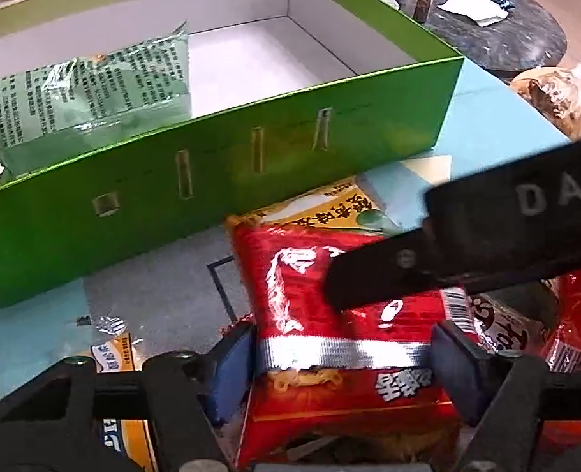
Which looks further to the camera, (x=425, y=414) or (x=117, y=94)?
(x=117, y=94)

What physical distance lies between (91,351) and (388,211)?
0.542ft

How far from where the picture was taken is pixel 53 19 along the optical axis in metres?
0.28

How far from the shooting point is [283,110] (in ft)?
0.68

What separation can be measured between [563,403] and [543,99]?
0.55 meters

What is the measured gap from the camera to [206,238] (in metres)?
0.23

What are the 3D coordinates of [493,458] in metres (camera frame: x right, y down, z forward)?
(0.030, 0.034, 0.061)

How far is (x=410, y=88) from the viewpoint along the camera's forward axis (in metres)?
0.24

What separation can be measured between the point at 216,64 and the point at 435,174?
0.18 metres

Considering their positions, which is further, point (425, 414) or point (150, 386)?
point (425, 414)

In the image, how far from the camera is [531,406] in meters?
0.07

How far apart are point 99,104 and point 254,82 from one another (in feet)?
0.48

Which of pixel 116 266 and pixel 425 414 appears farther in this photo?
pixel 116 266

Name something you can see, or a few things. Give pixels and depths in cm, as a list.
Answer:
- pale green snack bag [86, 101]: 19.8 cm
- green box [213, 171]: 21.1 cm
- red snack packet [335, 305]: 13.1 cm

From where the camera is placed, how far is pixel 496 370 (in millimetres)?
97

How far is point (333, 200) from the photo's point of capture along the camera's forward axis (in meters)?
0.25

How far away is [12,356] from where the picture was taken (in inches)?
7.28

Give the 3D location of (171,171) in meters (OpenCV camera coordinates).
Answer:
(-0.051, -0.027, 0.197)
